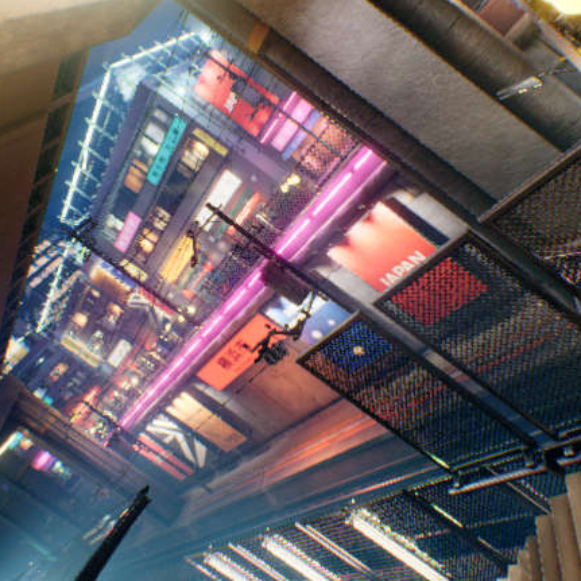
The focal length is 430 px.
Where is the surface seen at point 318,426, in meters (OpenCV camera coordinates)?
(1.18, 6.26, 21.35)

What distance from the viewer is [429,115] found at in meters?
9.38

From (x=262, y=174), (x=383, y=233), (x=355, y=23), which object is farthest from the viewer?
(x=262, y=174)

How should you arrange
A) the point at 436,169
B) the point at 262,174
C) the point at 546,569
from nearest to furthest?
1. the point at 546,569
2. the point at 436,169
3. the point at 262,174

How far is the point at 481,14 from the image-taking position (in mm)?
10421

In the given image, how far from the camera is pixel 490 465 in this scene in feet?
17.8

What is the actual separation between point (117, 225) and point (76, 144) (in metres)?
22.8

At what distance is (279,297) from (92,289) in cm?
3578

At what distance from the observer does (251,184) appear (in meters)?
27.4

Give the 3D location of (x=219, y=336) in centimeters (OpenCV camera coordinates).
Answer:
(-346, 207, 2037)

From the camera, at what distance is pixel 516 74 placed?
8867mm

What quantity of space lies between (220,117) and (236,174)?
12.3 ft

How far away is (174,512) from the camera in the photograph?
3106 centimetres

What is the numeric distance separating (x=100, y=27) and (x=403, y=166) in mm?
7626

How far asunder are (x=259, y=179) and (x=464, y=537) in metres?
23.5

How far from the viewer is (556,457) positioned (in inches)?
189

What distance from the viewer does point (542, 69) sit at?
968cm

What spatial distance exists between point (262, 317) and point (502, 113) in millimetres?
12180

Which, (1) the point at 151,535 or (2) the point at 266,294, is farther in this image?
(1) the point at 151,535

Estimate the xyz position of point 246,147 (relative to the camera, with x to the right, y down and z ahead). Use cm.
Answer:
(-296, -935, 2702)

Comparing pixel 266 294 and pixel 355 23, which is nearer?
pixel 355 23

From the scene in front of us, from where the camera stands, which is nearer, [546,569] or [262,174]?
[546,569]

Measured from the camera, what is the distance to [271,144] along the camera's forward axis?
27.7 meters
